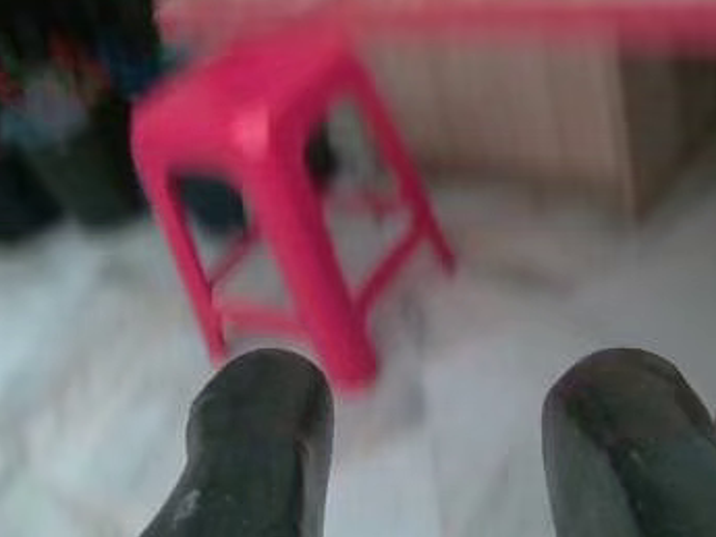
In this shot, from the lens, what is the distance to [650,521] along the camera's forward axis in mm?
68

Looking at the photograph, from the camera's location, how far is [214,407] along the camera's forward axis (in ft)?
0.297

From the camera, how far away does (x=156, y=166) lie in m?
1.142

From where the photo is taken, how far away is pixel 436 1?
0.382 metres

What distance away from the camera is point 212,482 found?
0.072 m

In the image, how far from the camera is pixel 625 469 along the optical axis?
74 millimetres

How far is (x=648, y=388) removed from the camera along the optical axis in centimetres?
9.2

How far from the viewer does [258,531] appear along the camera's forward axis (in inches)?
2.58

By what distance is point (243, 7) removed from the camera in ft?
1.558

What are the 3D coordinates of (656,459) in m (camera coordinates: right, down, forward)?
(0.028, 0.018, 0.076)

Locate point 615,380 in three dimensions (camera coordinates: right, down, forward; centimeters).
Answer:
(2.9, 1.3, 9.4)
